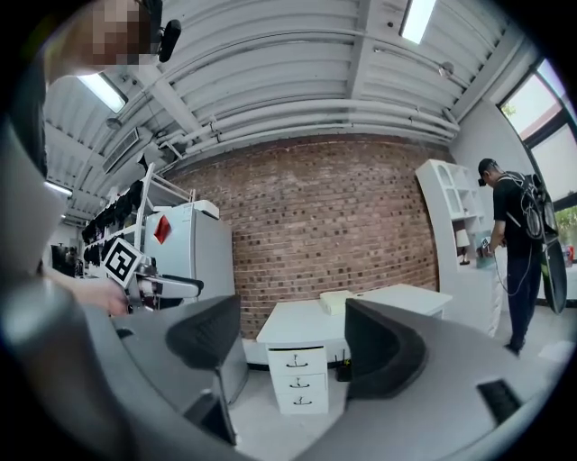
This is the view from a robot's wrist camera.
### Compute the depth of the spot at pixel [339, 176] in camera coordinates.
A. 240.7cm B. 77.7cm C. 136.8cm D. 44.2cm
C. 136.8cm

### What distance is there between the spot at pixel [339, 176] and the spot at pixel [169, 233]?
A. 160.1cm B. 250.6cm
A. 160.1cm

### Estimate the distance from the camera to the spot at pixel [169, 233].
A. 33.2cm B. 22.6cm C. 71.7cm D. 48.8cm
C. 71.7cm

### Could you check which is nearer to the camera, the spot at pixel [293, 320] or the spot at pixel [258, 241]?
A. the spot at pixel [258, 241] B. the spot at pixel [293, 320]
B. the spot at pixel [293, 320]

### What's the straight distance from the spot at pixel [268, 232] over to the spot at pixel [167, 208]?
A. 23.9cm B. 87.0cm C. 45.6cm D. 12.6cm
B. 87.0cm

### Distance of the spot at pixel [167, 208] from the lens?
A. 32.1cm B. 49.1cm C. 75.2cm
C. 75.2cm

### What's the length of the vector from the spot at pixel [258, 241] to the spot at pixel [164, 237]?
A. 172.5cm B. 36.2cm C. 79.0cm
C. 79.0cm

